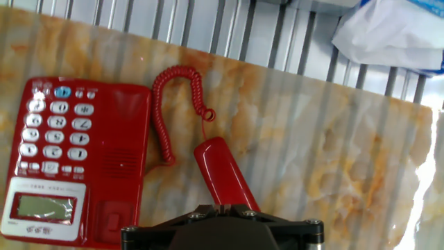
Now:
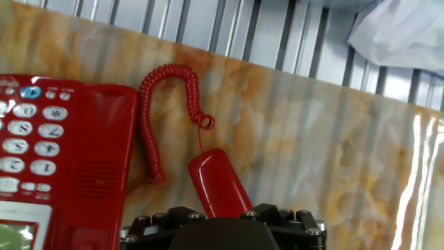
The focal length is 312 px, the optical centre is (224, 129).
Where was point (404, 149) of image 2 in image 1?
[380, 136]
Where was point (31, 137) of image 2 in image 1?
[66, 129]
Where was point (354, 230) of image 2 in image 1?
[333, 204]
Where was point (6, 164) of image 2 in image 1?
[48, 151]
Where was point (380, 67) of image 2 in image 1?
[361, 64]
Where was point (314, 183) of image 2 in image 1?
[300, 165]
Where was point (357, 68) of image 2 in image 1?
[340, 65]
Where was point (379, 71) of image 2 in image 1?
[359, 67]
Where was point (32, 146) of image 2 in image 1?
[68, 137]
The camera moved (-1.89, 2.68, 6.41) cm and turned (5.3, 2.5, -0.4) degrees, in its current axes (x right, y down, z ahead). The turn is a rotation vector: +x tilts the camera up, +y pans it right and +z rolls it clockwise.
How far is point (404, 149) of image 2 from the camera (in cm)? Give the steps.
Same point in image 1: (380, 136)
Lens distortion: small
Without the rotation = (380, 136) rotated by (-5.3, -2.5, 0.4) degrees = (364, 166)
Parallax in x = 364 - 404 = -40 px
Pixels from centre = 364 - 224 = 140 px
Depth = (focal length · move right - pixels from centre · move ahead) / parallax = (312 · (-1.89) - 140 · 6.41) / (-40) = (-589.68 - 897.4) / (-40) = -1487.08 / (-40) = 37.2 cm
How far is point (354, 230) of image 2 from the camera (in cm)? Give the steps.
Same point in image 1: (333, 204)
Lens distortion: small
Without the rotation = (333, 204) rotated by (-5.3, -2.5, 0.4) degrees = (320, 235)
Parallax in x = 320 - 354 = -34 px
Pixels from centre = 320 - 224 = 96 px
Depth = (focal length · move right - pixels from centre · move ahead) / parallax = (312 · (-1.89) - 96 · 6.41) / (-34) = (-589.68 - 615.36) / (-34) = -1205.04 / (-34) = 35.4 cm
